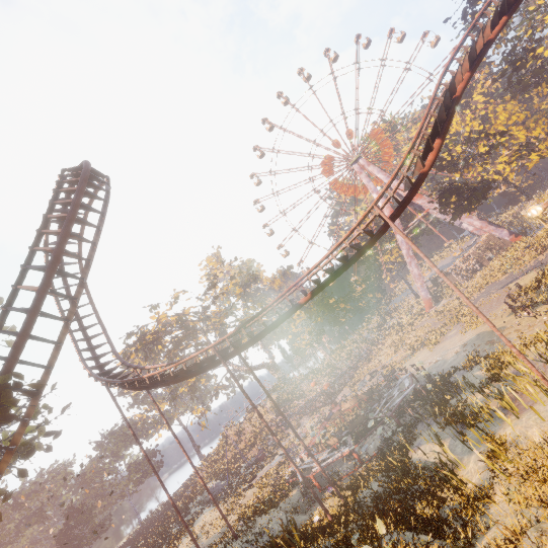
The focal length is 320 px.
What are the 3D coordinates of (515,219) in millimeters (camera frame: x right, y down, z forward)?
(49755, -11241, 69252)

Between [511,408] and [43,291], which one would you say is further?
[511,408]

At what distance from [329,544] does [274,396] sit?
4536cm

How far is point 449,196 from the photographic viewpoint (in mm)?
38696

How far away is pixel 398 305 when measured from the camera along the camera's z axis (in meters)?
79.1

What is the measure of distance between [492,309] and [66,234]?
1215 inches

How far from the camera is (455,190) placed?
126 ft

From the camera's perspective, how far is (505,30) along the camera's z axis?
155ft

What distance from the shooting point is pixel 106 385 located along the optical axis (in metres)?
19.3

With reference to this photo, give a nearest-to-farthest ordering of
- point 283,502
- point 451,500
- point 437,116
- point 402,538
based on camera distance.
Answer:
point 402,538, point 451,500, point 437,116, point 283,502

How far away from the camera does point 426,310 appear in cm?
5126

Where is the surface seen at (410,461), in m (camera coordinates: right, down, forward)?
(5.94, 8.21, 14.23)

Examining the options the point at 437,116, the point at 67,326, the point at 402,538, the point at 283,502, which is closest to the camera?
the point at 402,538

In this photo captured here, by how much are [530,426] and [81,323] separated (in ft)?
85.8

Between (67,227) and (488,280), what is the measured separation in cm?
4463

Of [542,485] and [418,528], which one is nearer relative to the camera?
[542,485]

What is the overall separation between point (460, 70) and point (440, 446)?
55.5 ft

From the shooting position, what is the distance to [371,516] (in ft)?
39.3

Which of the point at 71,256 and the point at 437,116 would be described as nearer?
the point at 71,256

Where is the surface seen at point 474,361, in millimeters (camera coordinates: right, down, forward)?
(11912, 5224, 19671)

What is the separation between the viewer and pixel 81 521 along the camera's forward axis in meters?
42.8

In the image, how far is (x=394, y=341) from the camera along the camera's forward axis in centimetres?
4546

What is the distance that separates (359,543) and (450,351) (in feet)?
63.7
